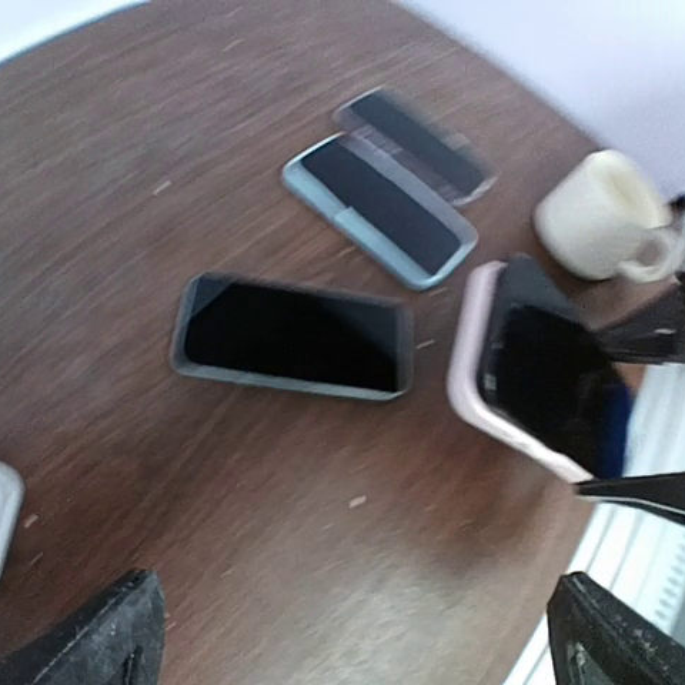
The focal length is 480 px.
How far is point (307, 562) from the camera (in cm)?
25.7
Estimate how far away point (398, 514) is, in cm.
28.3
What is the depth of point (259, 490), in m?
0.267
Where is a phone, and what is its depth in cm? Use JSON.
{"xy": [246, 331], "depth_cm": 29.7}
